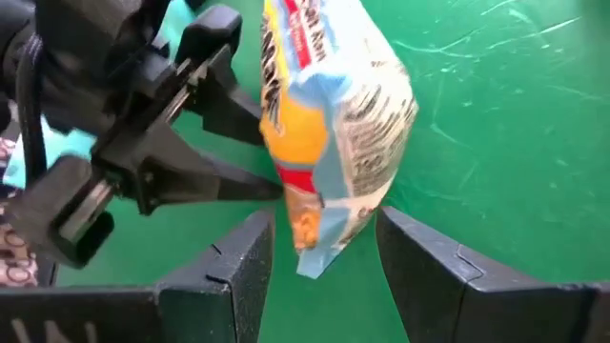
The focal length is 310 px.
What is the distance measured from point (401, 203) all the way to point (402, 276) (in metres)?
0.077

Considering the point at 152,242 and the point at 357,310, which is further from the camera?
the point at 152,242

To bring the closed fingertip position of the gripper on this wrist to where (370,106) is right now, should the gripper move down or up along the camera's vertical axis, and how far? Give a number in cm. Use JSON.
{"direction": "up", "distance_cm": 4.0}

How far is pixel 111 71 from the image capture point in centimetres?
15.1

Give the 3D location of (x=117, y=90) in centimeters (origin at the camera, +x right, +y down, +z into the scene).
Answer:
(-9.7, -4.3, 16.1)

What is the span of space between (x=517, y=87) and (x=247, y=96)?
15.4 cm

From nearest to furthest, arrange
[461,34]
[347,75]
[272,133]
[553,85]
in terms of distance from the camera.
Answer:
1. [347,75]
2. [272,133]
3. [553,85]
4. [461,34]

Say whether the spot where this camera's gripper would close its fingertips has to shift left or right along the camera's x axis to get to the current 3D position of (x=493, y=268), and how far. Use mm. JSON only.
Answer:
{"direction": "right", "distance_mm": 30}

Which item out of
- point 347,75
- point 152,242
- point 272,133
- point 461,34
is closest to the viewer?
point 347,75

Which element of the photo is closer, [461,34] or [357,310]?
[357,310]

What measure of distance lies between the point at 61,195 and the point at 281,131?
10.1cm

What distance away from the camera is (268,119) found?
4.89 inches

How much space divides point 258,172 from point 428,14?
0.514ft

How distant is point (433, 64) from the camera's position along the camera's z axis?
0.601 ft

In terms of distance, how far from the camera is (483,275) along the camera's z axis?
6.2 cm

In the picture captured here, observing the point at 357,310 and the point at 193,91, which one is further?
the point at 193,91

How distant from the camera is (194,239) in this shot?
0.760 feet

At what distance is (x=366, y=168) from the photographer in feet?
0.373

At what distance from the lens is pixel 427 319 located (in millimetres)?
74

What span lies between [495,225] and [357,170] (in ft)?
0.228

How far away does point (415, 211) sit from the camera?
0.502 feet

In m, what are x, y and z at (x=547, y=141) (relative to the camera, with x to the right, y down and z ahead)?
(0.107, -0.014, 0.134)

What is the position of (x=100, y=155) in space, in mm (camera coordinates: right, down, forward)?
(-98, -8, 147)

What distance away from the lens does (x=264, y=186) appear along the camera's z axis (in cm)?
17.8

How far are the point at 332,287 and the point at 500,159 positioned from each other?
10.2 cm

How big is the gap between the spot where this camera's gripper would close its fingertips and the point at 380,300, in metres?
0.060

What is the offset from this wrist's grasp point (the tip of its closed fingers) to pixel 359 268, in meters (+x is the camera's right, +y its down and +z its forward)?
(0.018, 0.030, 0.047)
